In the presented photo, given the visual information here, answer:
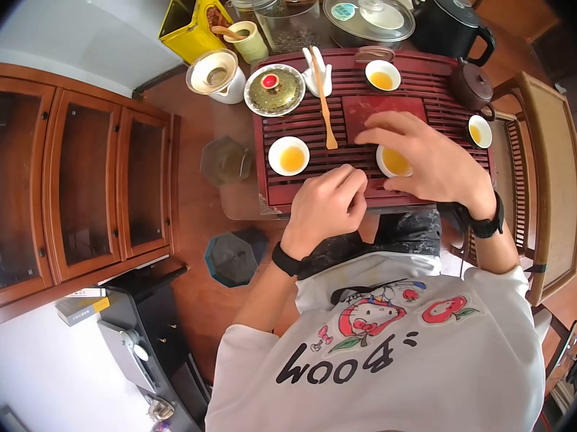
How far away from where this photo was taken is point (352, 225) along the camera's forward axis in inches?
11.63

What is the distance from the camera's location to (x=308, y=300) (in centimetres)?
49.8

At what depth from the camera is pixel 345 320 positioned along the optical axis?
0.31m

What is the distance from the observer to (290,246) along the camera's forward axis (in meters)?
0.32

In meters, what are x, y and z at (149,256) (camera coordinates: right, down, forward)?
(-0.727, 0.213, 0.985)

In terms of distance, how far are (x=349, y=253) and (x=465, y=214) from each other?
0.33 metres

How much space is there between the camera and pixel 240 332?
12.85 inches

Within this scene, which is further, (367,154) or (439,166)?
(367,154)

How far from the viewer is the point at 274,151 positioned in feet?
0.97

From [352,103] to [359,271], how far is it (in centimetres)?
32.1

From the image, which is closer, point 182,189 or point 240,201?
point 240,201

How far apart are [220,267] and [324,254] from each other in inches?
21.81

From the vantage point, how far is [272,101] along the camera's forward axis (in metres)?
0.26

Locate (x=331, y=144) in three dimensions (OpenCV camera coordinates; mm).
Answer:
(64, -107, 315)

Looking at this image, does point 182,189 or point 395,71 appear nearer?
point 395,71

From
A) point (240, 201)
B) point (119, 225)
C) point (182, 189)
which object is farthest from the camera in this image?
point (182, 189)

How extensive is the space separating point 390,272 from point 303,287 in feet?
0.69

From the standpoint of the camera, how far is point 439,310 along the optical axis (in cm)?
20.9

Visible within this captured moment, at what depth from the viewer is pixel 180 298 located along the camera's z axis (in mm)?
1188

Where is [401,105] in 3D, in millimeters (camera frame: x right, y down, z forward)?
(184, -179, 295)

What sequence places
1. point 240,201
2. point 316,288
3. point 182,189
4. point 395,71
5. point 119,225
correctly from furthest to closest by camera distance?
point 182,189 > point 119,225 > point 316,288 > point 240,201 > point 395,71

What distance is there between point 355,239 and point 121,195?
94.8 cm

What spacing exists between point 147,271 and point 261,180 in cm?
137.1
